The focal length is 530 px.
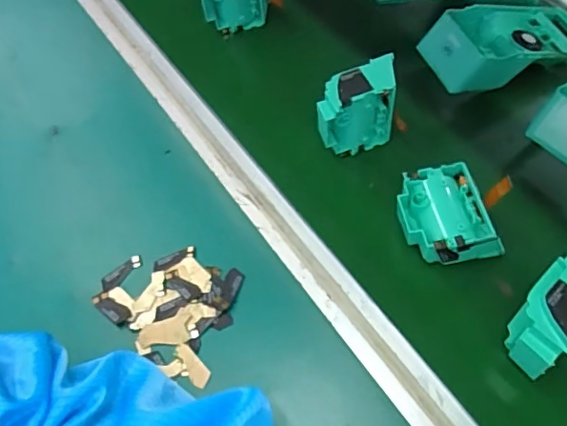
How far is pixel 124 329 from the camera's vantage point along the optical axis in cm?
42.1

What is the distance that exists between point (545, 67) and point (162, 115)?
391 millimetres

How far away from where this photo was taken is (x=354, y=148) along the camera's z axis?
0.486m

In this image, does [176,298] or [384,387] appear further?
[176,298]

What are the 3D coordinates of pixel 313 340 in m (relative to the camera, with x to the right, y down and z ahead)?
(0.023, 0.096, 0.400)

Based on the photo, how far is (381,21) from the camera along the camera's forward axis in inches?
23.99

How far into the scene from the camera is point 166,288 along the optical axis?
431 mm

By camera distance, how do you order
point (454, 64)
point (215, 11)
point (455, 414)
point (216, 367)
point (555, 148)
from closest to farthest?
point (455, 414), point (216, 367), point (555, 148), point (454, 64), point (215, 11)

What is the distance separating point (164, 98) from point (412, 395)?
0.372 m

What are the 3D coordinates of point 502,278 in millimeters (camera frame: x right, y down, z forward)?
(176, 53, 410)

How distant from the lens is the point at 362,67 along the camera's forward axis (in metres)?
0.454

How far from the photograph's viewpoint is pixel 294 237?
0.446 m

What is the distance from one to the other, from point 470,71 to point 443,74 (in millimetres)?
27

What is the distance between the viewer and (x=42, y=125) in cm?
54.6

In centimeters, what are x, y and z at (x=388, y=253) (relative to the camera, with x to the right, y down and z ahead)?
(9.1, 3.4, 44.8)

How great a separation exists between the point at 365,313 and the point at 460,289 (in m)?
0.080

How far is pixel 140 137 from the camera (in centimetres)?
52.1

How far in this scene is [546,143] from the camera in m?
0.446

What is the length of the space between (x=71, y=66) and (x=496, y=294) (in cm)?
48.2

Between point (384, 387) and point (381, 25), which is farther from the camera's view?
point (381, 25)

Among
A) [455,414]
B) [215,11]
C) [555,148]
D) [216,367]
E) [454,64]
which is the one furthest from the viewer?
[215,11]

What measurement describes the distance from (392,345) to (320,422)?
0.246 ft

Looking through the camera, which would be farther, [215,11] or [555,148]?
[215,11]
